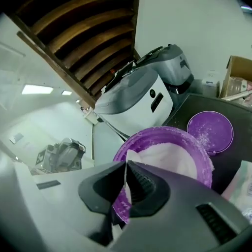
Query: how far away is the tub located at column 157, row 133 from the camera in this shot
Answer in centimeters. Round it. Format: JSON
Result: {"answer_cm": 15}
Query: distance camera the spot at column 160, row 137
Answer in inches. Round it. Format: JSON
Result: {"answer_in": 6}
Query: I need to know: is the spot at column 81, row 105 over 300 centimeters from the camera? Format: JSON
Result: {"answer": true}
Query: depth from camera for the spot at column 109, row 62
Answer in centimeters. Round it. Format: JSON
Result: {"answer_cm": 114}
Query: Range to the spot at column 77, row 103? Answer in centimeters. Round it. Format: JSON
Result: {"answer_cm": 441}
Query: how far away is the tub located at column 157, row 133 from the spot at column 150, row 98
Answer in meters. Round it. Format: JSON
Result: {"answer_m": 0.33}
